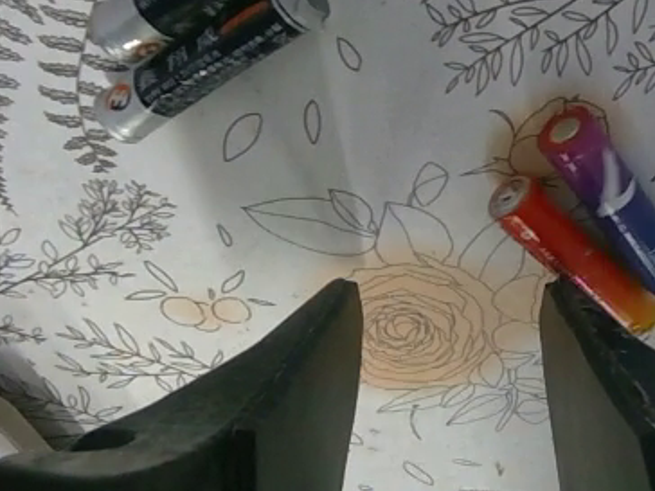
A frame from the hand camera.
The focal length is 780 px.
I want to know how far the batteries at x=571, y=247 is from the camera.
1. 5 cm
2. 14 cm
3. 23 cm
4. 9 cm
2. 14 cm
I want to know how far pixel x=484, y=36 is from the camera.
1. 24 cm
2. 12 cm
2. 12 cm
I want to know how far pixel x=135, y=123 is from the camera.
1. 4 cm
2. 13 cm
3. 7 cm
2. 13 cm
